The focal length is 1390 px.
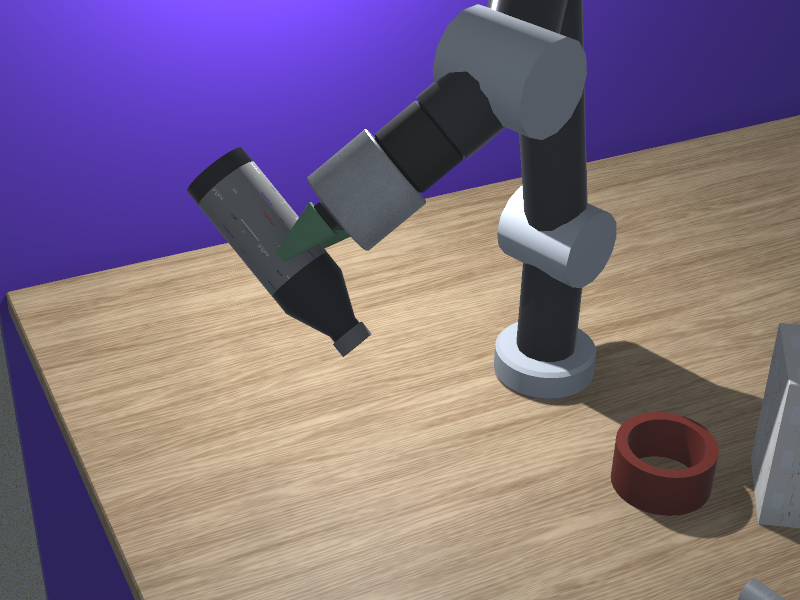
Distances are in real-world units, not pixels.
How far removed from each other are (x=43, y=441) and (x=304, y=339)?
0.42 meters

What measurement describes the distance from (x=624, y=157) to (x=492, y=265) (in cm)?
35.0

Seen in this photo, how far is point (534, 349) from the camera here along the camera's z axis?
147.0cm

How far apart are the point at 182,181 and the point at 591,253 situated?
52.6 centimetres

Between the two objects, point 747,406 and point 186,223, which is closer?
point 747,406

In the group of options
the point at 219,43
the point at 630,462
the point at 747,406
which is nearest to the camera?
the point at 630,462

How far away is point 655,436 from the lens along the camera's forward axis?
1.39 metres

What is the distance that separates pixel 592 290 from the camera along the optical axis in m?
1.65

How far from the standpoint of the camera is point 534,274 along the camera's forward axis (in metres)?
1.42

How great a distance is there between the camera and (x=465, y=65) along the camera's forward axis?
107.9cm

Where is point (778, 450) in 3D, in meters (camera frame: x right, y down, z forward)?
(0.346, 0.138, 1.271)

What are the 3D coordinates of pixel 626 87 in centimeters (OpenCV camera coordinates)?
(30.7, -28.8, 188.2)

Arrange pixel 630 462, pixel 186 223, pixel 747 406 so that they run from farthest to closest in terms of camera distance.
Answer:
pixel 186 223, pixel 747 406, pixel 630 462

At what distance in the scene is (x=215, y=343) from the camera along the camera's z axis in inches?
60.95

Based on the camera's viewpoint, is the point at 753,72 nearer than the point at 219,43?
No

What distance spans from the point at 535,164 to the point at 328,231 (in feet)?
1.09

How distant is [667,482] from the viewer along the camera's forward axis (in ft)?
4.29

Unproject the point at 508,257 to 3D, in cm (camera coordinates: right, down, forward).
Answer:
(13.4, -5.2, 171.1)

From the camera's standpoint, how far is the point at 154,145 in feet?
5.28

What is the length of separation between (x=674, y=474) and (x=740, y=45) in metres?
0.84

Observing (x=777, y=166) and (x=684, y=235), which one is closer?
(x=684, y=235)

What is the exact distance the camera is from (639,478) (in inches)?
51.91

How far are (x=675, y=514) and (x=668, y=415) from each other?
0.10 meters
